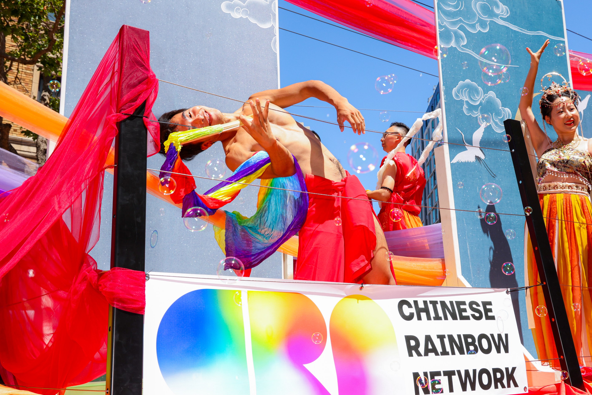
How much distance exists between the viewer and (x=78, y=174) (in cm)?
202

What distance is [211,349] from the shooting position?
1.83m

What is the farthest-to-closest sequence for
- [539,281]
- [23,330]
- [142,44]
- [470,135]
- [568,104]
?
[470,135]
[568,104]
[539,281]
[23,330]
[142,44]

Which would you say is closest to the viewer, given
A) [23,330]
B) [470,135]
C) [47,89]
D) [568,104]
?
[23,330]

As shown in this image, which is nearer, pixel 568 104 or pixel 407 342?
pixel 407 342

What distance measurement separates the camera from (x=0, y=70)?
28.4 ft

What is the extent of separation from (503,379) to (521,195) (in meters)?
0.86

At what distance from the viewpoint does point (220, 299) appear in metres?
1.89

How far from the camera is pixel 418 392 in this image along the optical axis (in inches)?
84.1

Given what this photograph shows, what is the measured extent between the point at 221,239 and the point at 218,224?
0.11m

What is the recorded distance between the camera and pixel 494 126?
166 inches

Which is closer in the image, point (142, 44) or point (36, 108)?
point (142, 44)

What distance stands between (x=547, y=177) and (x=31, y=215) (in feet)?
9.13

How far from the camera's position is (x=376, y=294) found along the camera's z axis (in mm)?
2207

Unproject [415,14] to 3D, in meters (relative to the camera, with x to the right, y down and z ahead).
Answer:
(0.83, -1.26, 3.92)

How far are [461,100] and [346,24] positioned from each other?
3.58 ft

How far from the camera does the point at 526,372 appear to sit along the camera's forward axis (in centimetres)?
245

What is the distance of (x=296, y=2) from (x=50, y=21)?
21.9ft

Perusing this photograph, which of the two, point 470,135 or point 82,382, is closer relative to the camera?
point 82,382

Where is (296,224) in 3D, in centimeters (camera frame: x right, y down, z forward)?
(0, 13, 290)

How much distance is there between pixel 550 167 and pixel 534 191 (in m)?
0.82

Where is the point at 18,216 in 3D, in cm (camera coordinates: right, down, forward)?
(-99, 7, 212)

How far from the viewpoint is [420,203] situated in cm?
489
